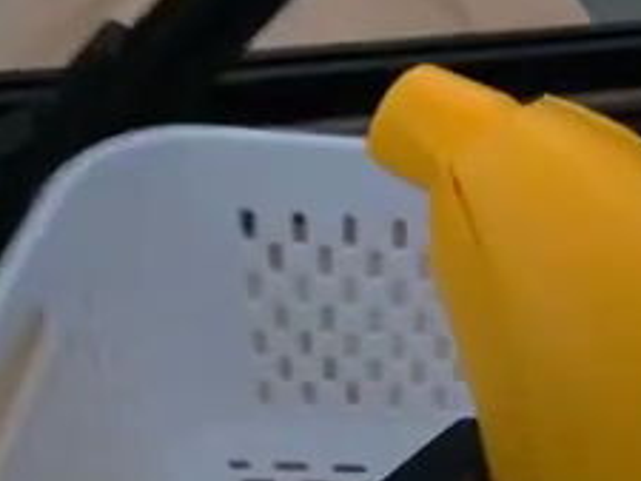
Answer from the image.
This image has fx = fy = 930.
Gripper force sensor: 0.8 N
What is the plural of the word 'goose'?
The plural of 'goose' is 'geese'.

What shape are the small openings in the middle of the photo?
Short, narrow slots

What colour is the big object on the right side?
Yellow

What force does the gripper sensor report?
The gripper force sensor reads 0.8 N.

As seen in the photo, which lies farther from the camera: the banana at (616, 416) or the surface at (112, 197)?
I think the surface at (112, 197).

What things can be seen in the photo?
A banana-like object, a plastic basket and some dark bars are in view.

